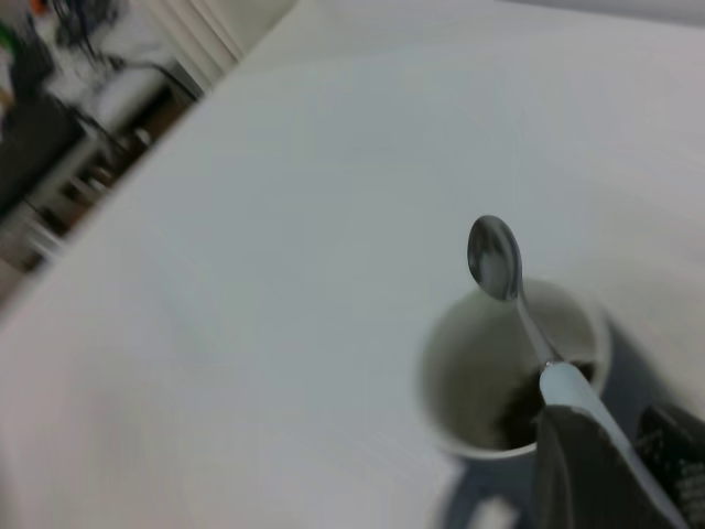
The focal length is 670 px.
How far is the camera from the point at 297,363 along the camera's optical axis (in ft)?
1.449

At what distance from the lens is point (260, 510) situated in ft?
1.303

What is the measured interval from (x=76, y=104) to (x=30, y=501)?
89.6cm

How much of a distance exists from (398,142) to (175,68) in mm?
692

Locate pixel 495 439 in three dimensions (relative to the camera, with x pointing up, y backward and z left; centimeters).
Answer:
(-6.3, -25.2, -5.5)

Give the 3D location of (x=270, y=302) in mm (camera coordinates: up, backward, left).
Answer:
(-24, -493, 56)

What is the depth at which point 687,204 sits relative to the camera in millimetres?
341

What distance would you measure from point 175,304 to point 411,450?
0.928 feet

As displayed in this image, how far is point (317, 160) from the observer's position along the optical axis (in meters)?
0.560

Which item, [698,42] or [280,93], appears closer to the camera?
[698,42]

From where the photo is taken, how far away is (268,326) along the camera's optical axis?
48.0cm

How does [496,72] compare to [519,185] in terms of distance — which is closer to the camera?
[519,185]

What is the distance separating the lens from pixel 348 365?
0.414 metres

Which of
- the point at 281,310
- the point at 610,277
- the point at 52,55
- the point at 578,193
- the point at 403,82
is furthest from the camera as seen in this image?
the point at 52,55

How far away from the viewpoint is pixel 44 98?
1.280 m

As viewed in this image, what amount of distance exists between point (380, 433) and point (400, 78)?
0.311 meters

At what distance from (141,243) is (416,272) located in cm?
34.2

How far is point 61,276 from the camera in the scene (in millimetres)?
725

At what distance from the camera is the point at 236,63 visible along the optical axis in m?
0.768

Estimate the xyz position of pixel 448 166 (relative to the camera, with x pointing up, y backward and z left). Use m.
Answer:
(0.071, -0.460, -0.070)

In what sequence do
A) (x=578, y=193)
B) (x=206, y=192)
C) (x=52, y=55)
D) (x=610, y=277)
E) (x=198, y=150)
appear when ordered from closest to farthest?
(x=610, y=277) < (x=578, y=193) < (x=206, y=192) < (x=198, y=150) < (x=52, y=55)

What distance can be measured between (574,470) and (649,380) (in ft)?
0.571

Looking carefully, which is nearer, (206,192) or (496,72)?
(496,72)
